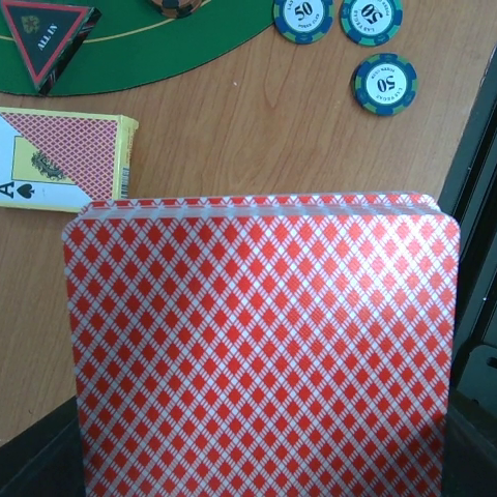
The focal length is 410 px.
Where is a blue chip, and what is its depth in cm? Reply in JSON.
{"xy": [303, 21], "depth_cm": 26.3}
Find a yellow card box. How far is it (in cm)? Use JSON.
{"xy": [55, 161], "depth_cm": 25.9}
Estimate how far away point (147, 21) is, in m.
0.271
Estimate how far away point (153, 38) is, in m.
0.271
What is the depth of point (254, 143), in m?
0.272
